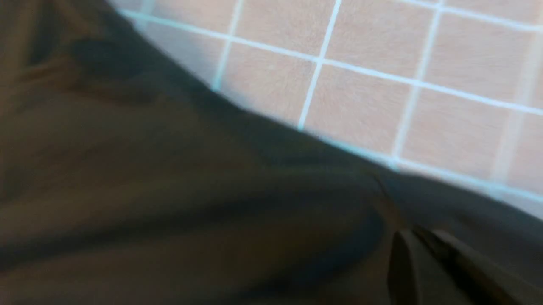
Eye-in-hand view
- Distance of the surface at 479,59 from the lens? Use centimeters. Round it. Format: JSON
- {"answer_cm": 18}
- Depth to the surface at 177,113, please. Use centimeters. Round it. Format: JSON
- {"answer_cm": 19}
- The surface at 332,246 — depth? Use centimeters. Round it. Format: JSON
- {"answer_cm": 18}
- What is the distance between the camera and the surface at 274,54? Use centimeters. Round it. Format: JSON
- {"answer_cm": 19}
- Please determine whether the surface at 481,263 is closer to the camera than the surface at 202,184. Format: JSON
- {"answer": true}
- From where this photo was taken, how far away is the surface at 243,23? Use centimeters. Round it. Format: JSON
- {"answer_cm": 20}
